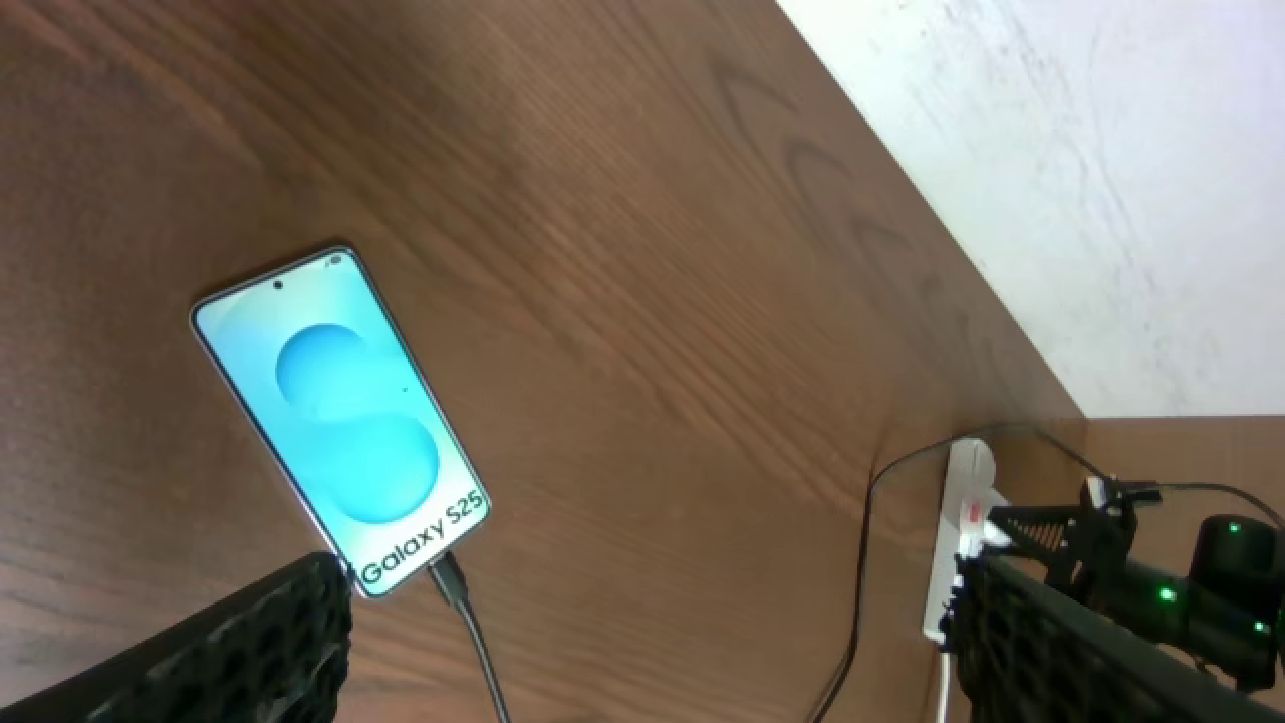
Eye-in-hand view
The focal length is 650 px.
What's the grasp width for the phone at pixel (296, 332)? 0.068 meters.
